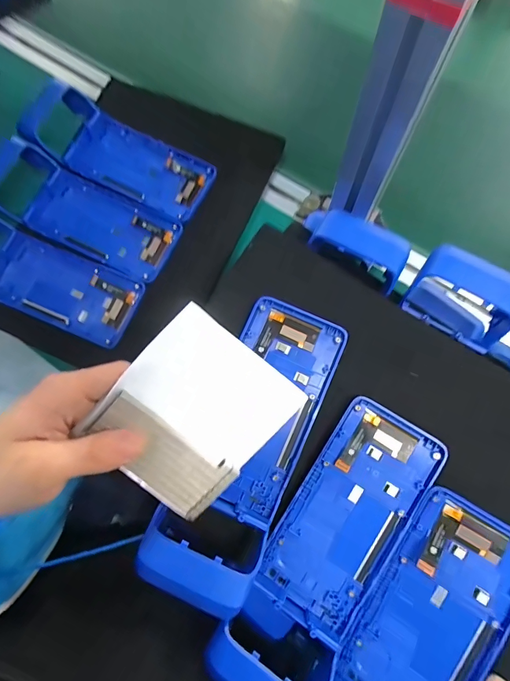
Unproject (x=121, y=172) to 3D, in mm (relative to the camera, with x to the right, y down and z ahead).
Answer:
(-163, -205, 465)

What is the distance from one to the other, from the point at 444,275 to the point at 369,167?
10.7cm

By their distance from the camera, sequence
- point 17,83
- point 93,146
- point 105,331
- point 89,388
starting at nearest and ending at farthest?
point 89,388 → point 105,331 → point 93,146 → point 17,83

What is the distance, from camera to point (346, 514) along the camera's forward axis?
297 mm

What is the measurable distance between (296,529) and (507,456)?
186 millimetres

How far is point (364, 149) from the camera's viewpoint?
0.302m

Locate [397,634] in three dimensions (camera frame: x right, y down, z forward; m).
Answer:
(0.104, 0.214, 0.277)

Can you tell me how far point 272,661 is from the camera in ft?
0.997

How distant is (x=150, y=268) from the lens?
428mm

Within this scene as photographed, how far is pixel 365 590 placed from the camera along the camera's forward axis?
28.4cm

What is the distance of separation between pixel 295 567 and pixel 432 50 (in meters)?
0.350

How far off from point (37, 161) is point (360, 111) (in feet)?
1.192

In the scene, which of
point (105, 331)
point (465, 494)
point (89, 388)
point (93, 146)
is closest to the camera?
point (89, 388)

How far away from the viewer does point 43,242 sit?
0.442 m

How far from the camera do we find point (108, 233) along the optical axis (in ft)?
1.455

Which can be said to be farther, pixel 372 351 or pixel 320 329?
pixel 372 351

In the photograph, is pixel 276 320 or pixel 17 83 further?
pixel 17 83

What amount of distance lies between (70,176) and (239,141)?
0.669ft

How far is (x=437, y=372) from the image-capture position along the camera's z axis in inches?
14.10

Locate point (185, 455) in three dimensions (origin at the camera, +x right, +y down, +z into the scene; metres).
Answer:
(-0.045, 0.074, 0.245)

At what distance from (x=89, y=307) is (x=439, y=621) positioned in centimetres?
42.0

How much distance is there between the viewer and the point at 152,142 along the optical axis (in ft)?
1.501
